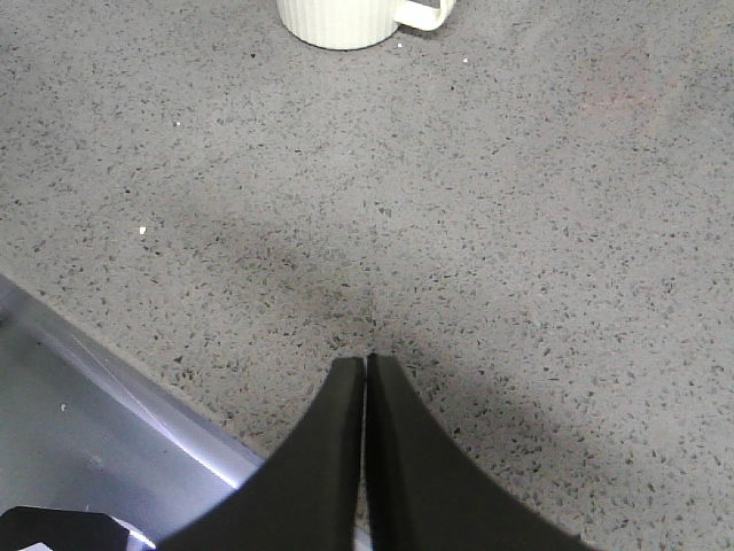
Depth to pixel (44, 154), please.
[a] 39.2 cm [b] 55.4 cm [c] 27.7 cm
c
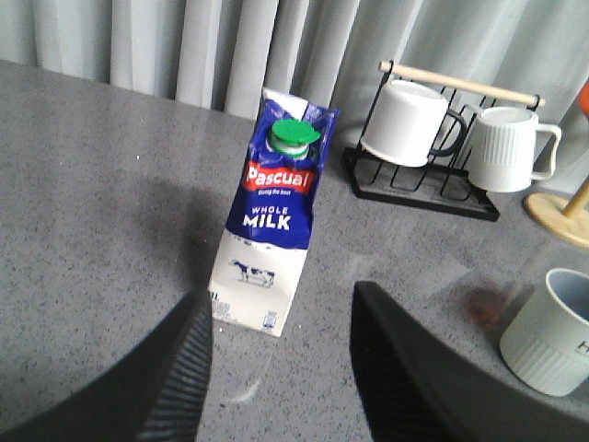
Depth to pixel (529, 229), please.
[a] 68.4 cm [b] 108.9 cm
a
